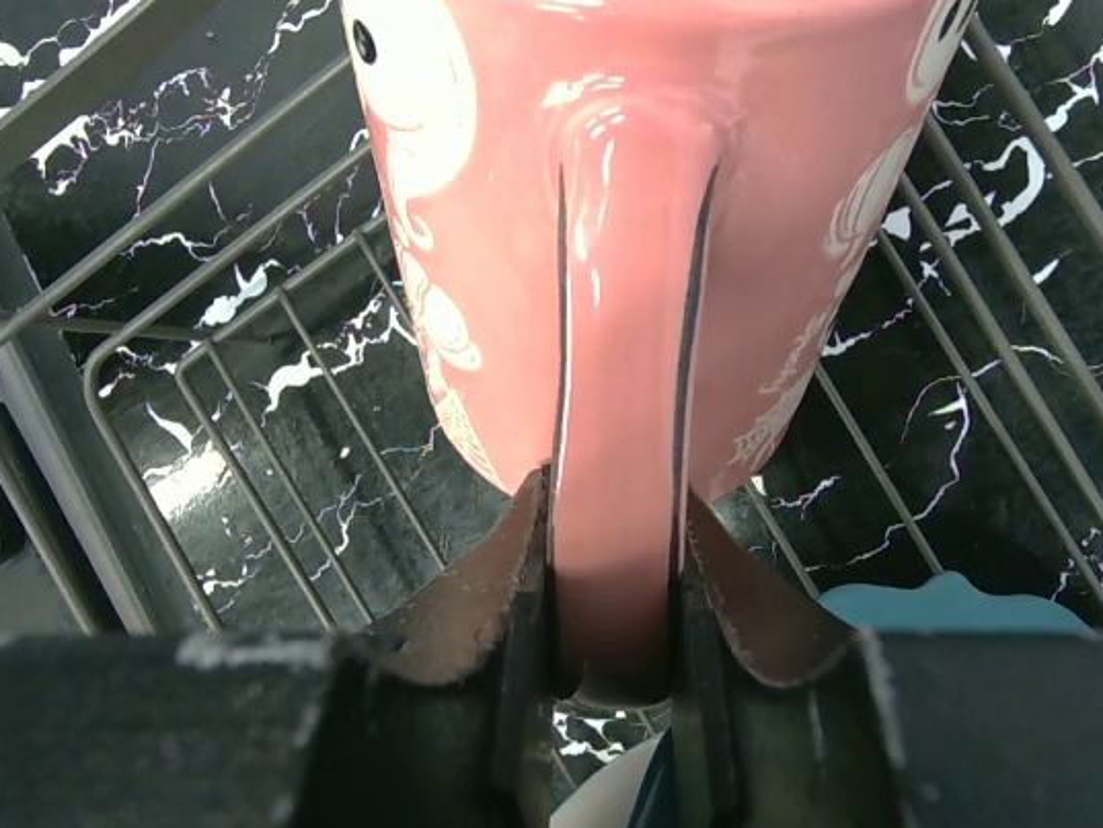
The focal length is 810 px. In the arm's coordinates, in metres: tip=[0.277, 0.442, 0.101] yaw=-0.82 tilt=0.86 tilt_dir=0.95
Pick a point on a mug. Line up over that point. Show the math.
Mug: at (645, 99)
Going straight down, the gripper lands at: (688, 441)
Gap right in the image ≈ 0.018 m (measured in the arm's xy plane; from this camera angle, the point appears left of the landing spot)
Gap up in the image ≈ 0.053 m
Image right, in the arm's axes = (cos(yaw), sin(yaw)) = (cos(-0.82), sin(-0.82)) = (0.682, -0.731)
Image up, in the arm's axes = (-sin(yaw), cos(yaw)) = (0.731, 0.682)
Move = gap right × image right + gap up × image up = 0.018 × (0.682, -0.731) + 0.053 × (0.731, 0.682) = (0.051, 0.023) m
Target = tip + move = (0.277, 0.442) + (0.051, 0.023) = (0.328, 0.465) m
Length of the move = √(0.051² + 0.023²) = 0.056 m
Already lined up (within 0.02 m)? 0.056 ≥ 0.02, so no
